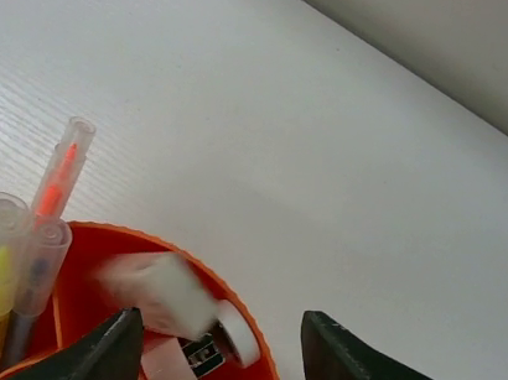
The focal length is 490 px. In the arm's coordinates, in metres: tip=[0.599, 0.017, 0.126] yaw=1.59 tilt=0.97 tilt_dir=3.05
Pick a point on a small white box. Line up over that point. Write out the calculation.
Small white box: pixel (157, 284)
Going straight down, the gripper lands at: (207, 317)
Offset right in the image ≈ -0.018 m
Offset up in the image ≈ 0.011 m
Image right, in the arm's axes = (cos(yaw), sin(yaw)) = (cos(1.59), sin(1.59)) = (-0.019, 1.000)
Image up, in the arm's axes = (-sin(yaw), cos(yaw)) = (-1.000, -0.019)
Move = offset right × image right + offset up × image up = -0.018 × (-0.019, 1.000) + 0.011 × (-1.000, -0.019) = (-0.011, -0.018) m
Target = tip + move = (0.599, 0.017) + (-0.011, -0.018) = (0.588, -0.001) m
Distance to move = √((-0.011)² + (-0.018)²) = 0.021 m
Lined up before moving (within 0.02 m)? 0.021 ≥ 0.02, so no
